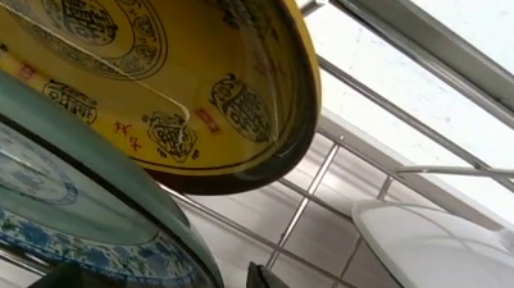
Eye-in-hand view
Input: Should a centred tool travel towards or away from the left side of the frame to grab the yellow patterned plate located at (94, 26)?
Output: towards
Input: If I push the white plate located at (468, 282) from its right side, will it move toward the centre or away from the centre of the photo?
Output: toward the centre
